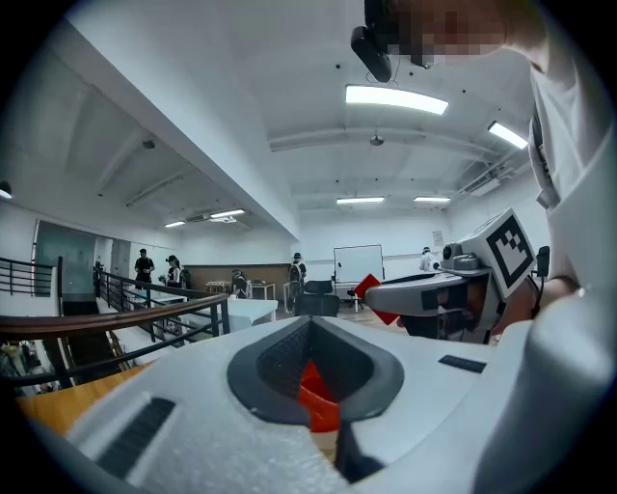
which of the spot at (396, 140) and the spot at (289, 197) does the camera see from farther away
spot at (289, 197)

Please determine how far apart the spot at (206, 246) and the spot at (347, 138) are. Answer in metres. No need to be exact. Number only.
6.2

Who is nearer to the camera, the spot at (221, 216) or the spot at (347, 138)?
spot at (347, 138)

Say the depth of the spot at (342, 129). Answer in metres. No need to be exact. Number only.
2.1

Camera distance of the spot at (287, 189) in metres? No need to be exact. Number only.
3.7

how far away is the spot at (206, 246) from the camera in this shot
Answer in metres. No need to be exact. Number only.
5.4

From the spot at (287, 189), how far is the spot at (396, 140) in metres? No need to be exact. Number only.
2.7

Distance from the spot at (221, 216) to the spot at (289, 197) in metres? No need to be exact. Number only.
2.3

